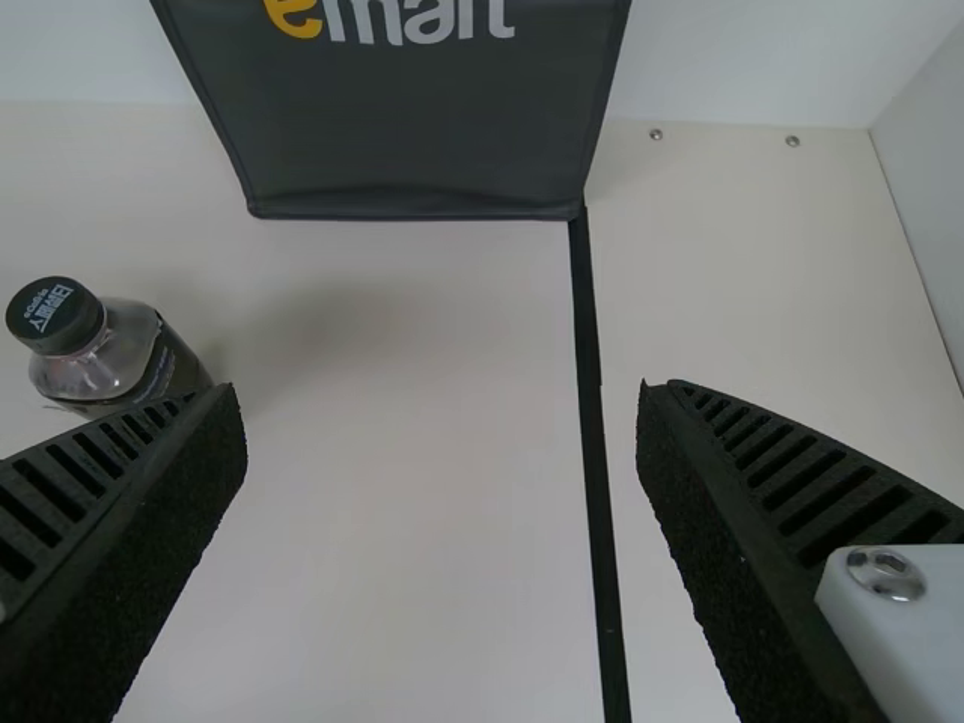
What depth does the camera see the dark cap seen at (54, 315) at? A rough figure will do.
It's about 30 cm away.

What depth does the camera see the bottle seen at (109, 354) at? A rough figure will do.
It's about 32 cm away.

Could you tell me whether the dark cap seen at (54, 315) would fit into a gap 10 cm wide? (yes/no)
Yes

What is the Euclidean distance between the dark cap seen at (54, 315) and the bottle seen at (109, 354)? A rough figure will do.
I get 4 cm.

